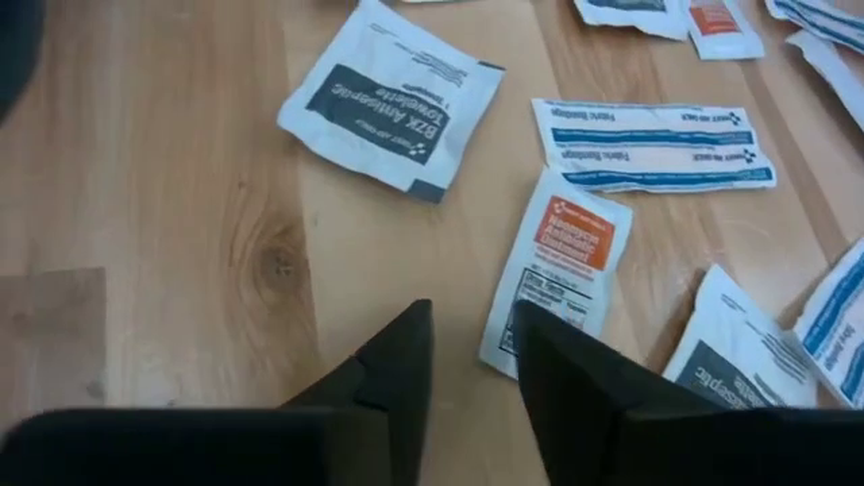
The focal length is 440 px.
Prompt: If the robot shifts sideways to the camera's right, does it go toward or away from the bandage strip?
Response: Toward.

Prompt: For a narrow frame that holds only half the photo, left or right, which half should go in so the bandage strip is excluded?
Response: Left.

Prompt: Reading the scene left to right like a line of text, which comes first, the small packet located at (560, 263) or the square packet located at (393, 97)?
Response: The square packet.

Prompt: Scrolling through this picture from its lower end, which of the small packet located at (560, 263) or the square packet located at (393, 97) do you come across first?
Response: The small packet.

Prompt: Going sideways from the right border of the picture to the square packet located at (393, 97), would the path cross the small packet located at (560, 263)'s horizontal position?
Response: Yes.

